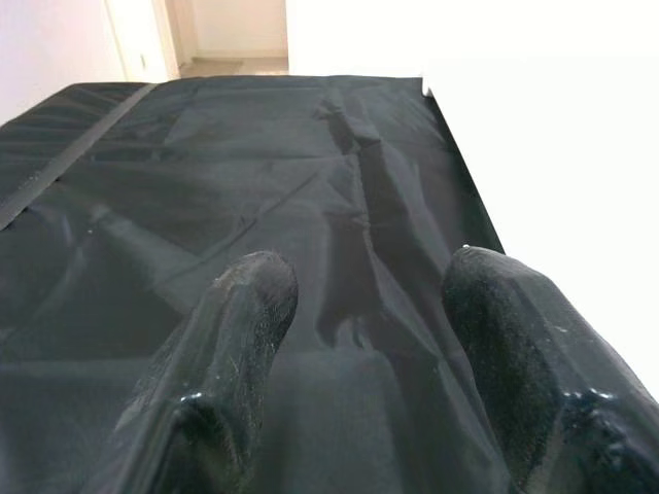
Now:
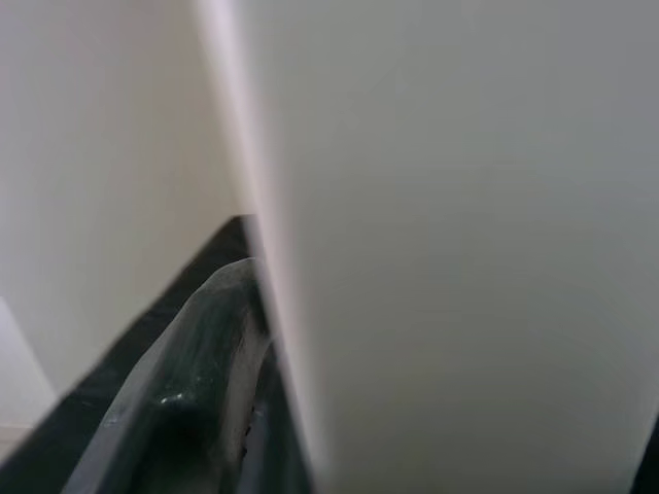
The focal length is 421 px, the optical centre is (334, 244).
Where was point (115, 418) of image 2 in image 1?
moved
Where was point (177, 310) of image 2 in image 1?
on the gripper
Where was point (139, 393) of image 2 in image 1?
moved
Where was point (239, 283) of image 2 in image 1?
on the gripper
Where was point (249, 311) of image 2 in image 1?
on the gripper
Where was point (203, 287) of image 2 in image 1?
on the gripper
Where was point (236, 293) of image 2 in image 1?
on the gripper
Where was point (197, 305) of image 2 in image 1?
on the gripper
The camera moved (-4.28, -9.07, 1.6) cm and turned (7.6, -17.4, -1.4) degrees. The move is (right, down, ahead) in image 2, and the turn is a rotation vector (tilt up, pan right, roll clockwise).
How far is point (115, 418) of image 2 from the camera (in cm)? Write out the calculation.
Same point in image 1: it moved, so can't triangulate
Depth ≈ 5.8 cm
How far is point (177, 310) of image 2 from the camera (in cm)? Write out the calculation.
Same point in image 1: it moves with the camera, so can't triangulate
Depth ≈ 7.3 cm
